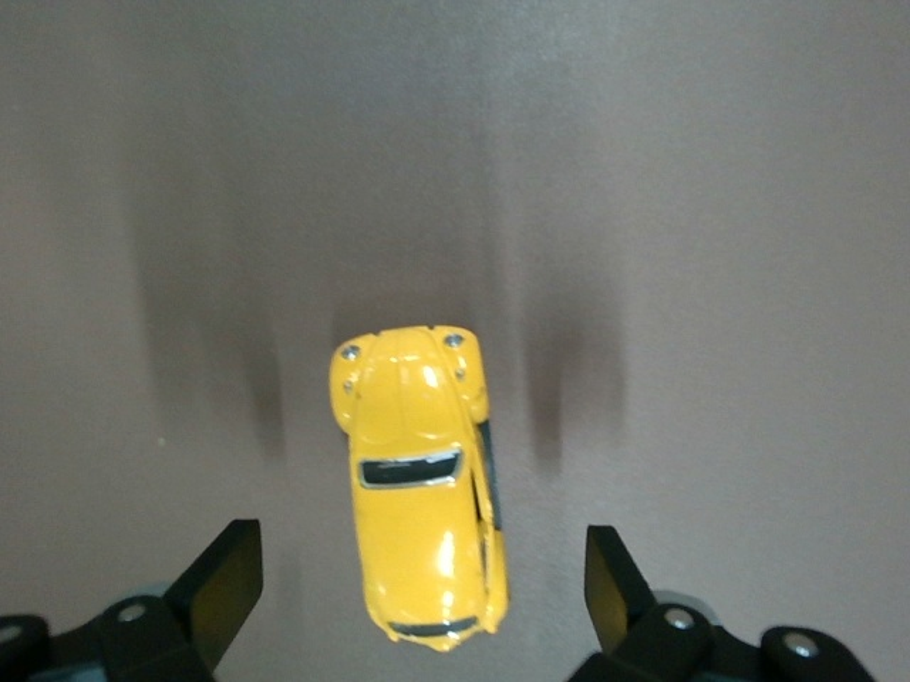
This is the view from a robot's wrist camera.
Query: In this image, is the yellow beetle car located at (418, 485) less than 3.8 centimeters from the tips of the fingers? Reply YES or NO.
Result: YES
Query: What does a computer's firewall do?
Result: Filters network traffic
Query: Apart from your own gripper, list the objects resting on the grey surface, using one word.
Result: Car
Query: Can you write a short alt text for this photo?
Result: A shiny yellow toy car sits on a plain grey surface between two black gripper fingers.
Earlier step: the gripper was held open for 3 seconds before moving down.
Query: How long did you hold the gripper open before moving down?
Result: 3 seconds
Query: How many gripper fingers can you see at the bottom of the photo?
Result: Two fingers
